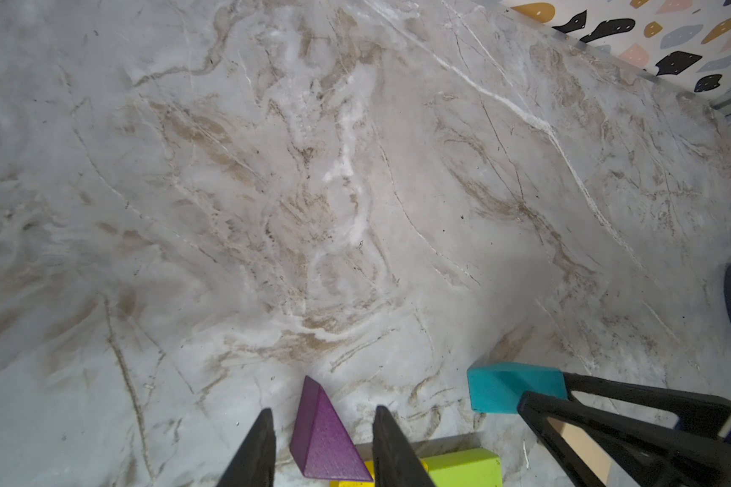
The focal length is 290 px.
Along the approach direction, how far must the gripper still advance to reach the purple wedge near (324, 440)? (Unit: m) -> Looks like 0.03m.
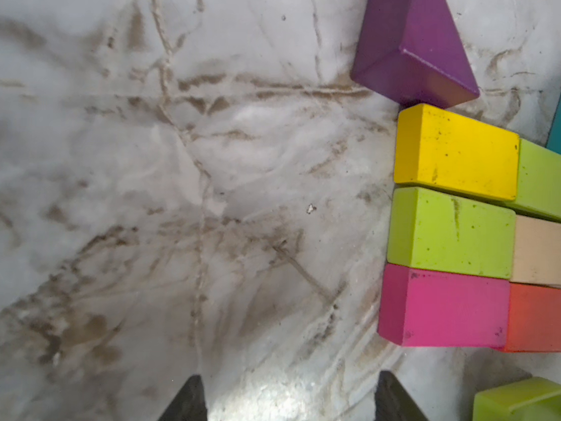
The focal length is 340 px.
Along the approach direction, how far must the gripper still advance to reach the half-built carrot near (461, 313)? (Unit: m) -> Looks like 0.04m.
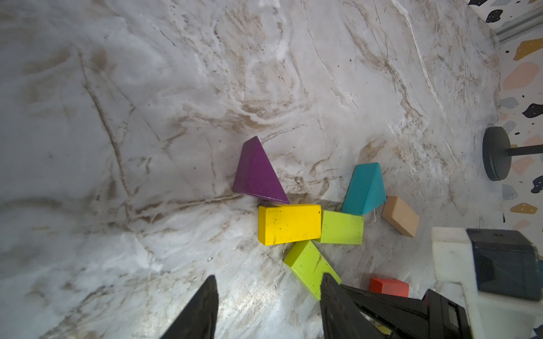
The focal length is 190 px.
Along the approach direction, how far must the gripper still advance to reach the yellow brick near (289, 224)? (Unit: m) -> Looks like 0.07m.
